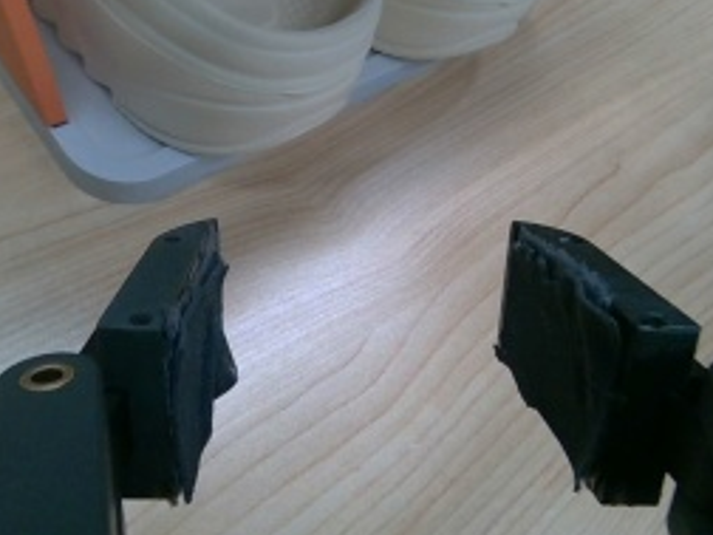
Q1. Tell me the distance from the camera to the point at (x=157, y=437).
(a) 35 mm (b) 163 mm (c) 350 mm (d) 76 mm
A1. (d)

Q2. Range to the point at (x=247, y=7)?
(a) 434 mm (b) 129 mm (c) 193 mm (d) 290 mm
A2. (c)

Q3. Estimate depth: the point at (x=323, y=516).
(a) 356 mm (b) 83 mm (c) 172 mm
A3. (c)

